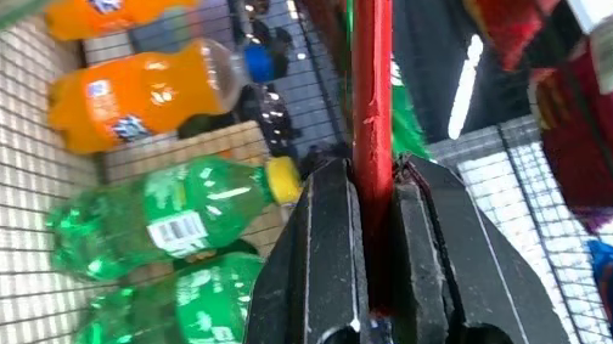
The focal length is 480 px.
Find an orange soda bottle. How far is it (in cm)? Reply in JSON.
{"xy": [106, 105], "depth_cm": 32.9}
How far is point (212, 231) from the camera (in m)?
0.30
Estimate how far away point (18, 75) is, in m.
0.32
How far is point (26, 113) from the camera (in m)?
0.31
